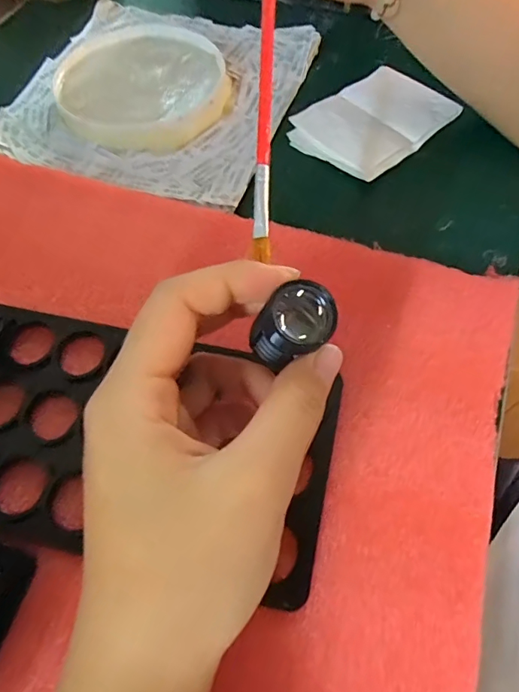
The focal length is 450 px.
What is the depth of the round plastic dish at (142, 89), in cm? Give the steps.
Opposite edges: (52, 88), (231, 88)
Physical size ≈ 12.7 cm
Size in the image = 231 − 52 = 179 px
Depth = focal length × physical size ÷ size in the image = 450 × 12.7 ÷ 179 = 31.9 cm
